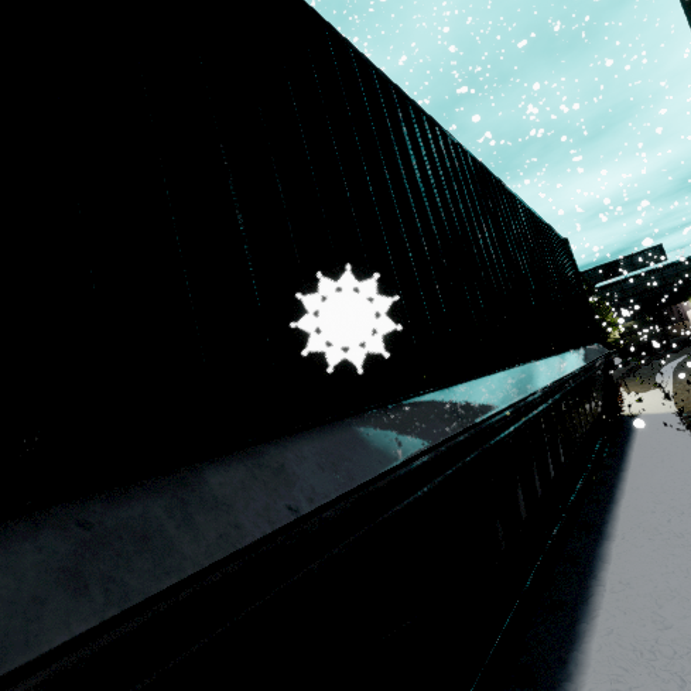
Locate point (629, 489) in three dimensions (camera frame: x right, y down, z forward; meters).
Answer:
(3.19, 1.61, 4.91)

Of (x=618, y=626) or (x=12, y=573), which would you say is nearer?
(x=12, y=573)

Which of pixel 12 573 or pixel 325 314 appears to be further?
pixel 12 573

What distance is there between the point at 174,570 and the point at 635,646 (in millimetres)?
2753

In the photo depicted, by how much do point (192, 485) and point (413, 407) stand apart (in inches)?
47.8

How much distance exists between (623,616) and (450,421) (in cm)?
185

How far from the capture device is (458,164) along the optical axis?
4.48 metres

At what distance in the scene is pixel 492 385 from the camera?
3.05m

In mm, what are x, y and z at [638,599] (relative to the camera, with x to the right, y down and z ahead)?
(1921, 1665, 2875)

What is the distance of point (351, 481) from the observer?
147cm

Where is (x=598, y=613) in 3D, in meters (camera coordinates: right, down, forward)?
(1.62, 1.72, 2.82)

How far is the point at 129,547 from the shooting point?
95 centimetres

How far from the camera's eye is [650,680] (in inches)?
87.5

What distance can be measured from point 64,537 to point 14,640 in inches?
7.4

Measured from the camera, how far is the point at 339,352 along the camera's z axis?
0.70 meters

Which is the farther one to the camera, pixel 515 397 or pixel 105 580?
pixel 515 397

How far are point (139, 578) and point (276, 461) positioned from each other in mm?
512

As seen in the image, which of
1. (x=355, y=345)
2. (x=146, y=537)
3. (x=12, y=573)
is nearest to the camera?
(x=355, y=345)

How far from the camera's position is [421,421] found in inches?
81.4

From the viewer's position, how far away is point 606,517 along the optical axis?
423 centimetres

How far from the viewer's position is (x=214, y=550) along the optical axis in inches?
40.9

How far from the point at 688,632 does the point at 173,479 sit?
3040 millimetres

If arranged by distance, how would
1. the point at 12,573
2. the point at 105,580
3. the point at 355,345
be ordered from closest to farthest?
the point at 355,345, the point at 12,573, the point at 105,580
